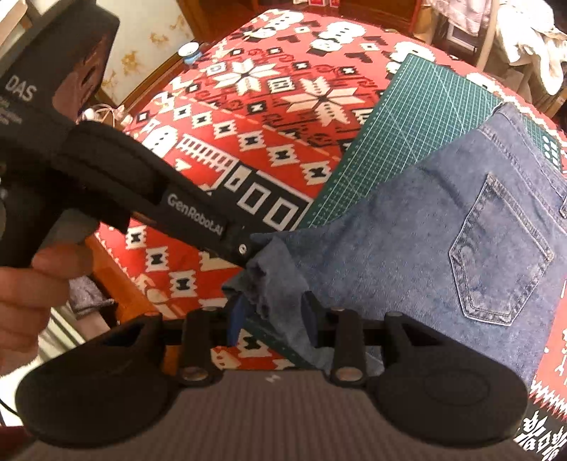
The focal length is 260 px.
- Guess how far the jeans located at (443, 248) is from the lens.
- 20.2 cm
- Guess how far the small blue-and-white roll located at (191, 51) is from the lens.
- 119.8 cm
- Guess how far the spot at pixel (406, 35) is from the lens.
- 99.4 cm
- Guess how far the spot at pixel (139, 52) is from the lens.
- 107.2 cm
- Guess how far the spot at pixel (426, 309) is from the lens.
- 19.2 cm
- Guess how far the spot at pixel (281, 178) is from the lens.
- 27.4 cm
